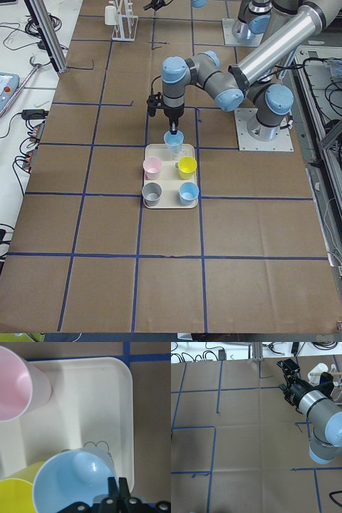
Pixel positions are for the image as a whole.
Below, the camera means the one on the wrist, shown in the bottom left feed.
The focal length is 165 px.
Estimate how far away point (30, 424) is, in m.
0.262
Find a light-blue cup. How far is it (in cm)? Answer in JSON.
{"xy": [70, 484], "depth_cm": 19.7}
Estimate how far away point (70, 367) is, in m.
0.243
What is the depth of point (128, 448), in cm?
26.3
